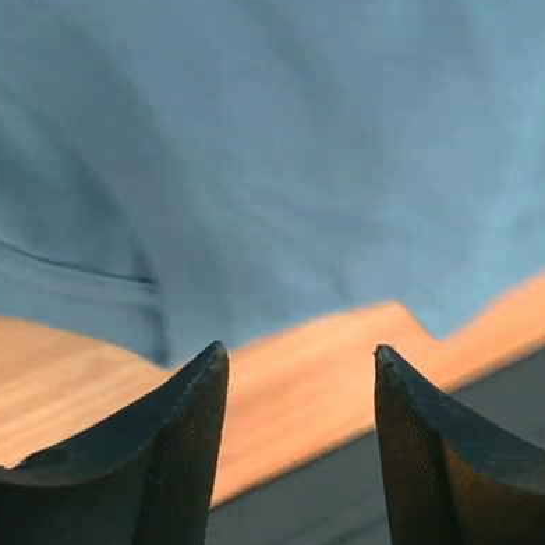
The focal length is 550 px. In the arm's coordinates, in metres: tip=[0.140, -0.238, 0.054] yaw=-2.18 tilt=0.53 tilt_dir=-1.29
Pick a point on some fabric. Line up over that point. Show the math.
Fabric: at (174, 149)
Going straight down, the gripper lands at: (253, 288)
Error right in the picture ≈ -0.023 m
Error up in the picture ≈ 0.050 m
Picture right, in the arm's axes = (cos(yaw), sin(yaw)) = (cos(-2.18), sin(-2.18)) = (-0.572, -0.820)
Picture up, in the arm's axes = (-sin(yaw), cos(yaw)) = (0.820, -0.572)
Move = error right × picture right + error up × picture up = -0.023 × (-0.572, -0.820) + 0.050 × (0.820, -0.572) = (0.054, -0.010) m
Target = tip + move = (0.140, -0.238) + (0.054, -0.010) = (0.194, -0.248) m
Distance to move = √(0.054² + (-0.010)²) = 0.055 m
Already lined up (within 0.02 m)? 0.055 ≥ 0.02, so no
